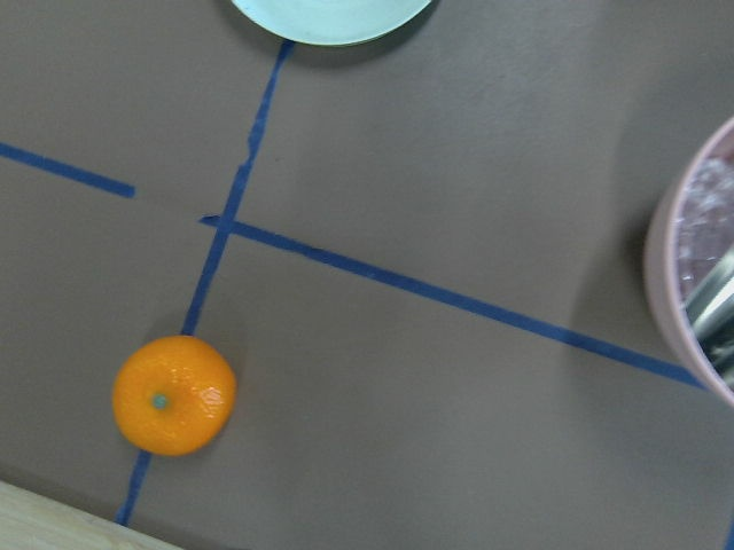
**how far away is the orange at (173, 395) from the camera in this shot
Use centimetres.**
34.6cm

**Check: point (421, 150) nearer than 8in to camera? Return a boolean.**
False

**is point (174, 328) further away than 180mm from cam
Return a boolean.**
True

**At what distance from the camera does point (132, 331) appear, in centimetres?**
38.2cm

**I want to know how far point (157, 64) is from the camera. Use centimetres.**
39.3cm

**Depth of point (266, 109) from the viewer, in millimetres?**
387mm

